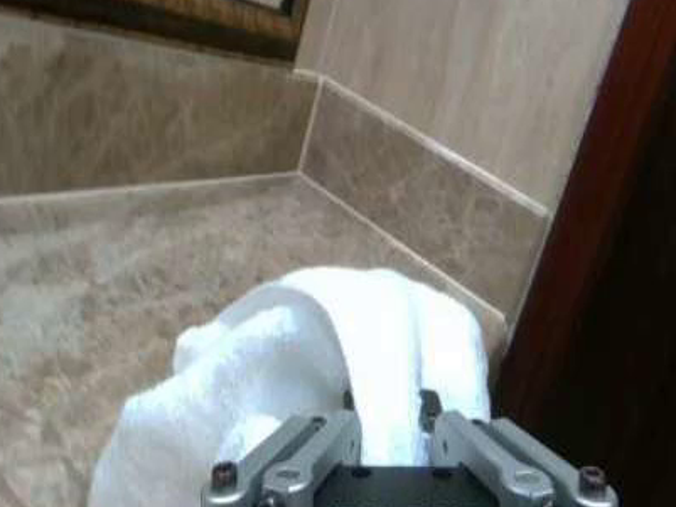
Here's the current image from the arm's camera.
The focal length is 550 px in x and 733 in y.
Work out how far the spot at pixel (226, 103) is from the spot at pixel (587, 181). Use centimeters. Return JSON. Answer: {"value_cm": 44.3}
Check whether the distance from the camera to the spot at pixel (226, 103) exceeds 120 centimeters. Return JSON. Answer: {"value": false}
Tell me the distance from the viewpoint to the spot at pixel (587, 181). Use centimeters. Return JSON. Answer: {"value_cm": 65.2}
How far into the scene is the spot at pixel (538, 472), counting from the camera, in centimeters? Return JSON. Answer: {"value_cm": 13.1}
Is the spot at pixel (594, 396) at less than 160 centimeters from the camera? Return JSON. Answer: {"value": true}
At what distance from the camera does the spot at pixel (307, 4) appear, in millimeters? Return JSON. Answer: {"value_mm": 734}
